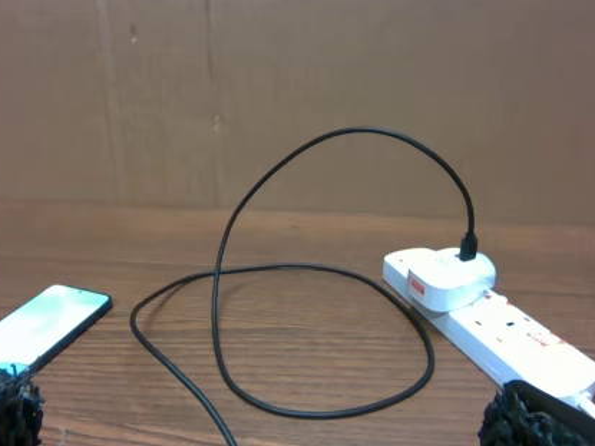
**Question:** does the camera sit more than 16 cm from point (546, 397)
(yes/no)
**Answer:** No.

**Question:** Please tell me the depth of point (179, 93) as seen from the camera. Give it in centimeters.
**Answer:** 59.4 cm.

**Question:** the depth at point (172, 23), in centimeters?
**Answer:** 56.2 cm.

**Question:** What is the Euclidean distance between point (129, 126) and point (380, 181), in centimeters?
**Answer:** 34.2 cm.

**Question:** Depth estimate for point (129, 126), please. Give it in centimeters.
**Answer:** 61.8 cm.

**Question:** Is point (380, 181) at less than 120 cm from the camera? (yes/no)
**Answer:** Yes.

